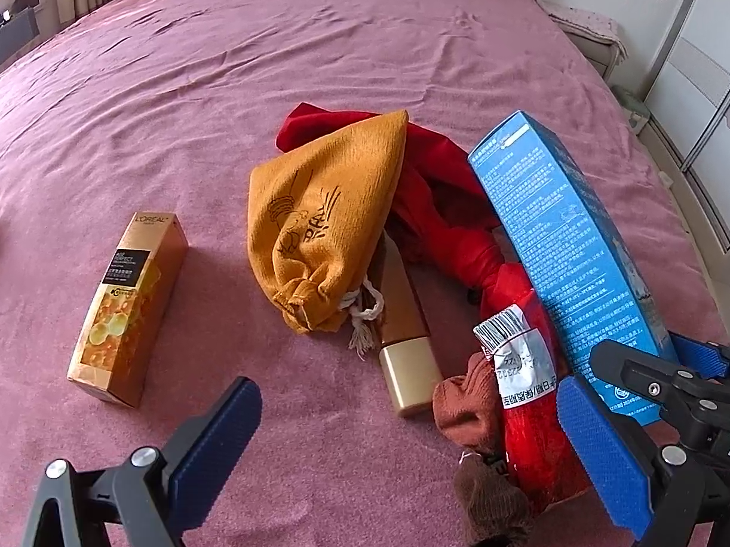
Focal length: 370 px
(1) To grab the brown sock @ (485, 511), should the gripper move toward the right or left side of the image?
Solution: Right
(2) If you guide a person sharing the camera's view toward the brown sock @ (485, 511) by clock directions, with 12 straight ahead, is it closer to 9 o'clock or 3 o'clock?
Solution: 3 o'clock
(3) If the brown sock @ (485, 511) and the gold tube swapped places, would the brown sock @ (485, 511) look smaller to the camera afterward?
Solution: Yes
